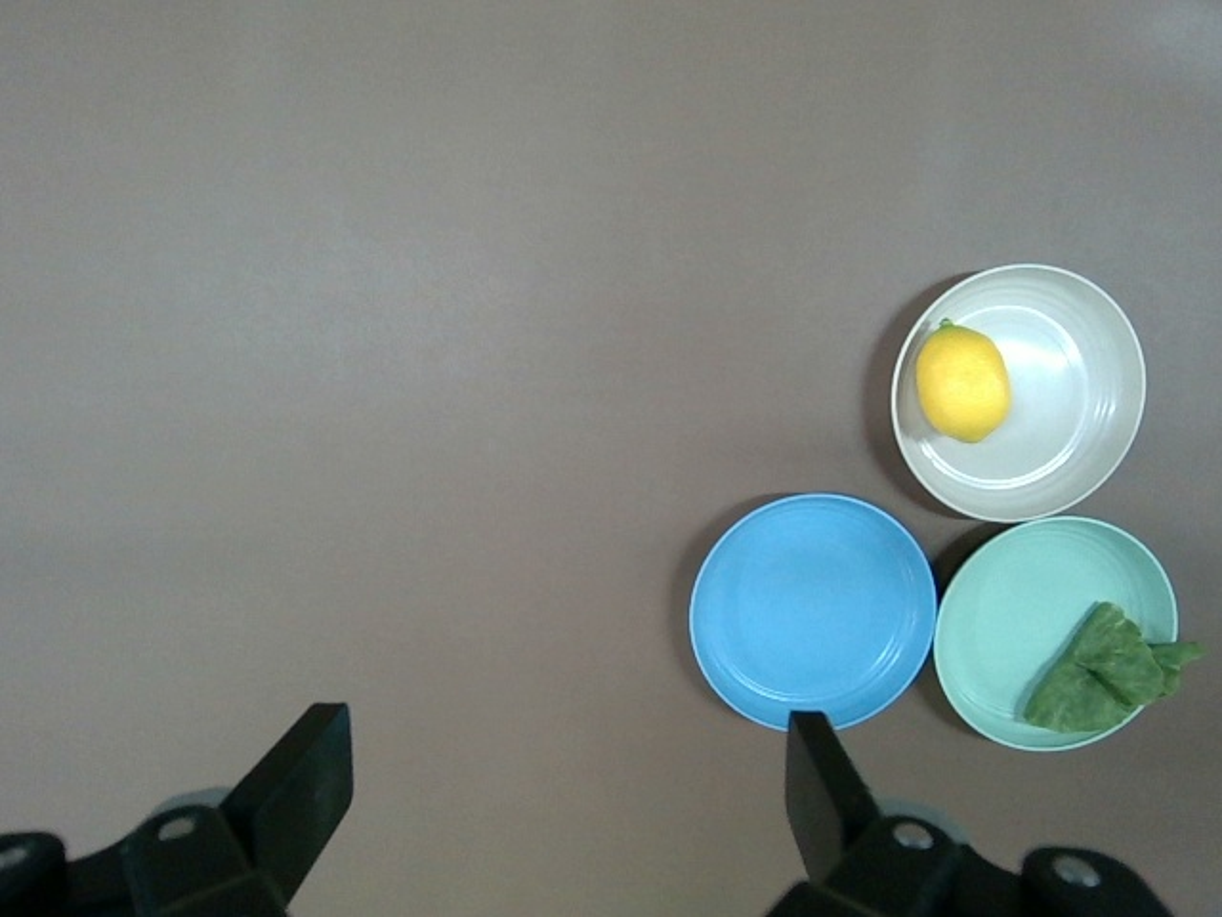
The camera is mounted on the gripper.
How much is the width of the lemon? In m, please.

Somewhere near 0.071 m.

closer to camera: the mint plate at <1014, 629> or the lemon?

That would be the lemon.

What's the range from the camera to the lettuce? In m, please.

Depth: 0.600 m.

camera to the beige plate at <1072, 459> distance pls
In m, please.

Roughly 0.585 m.

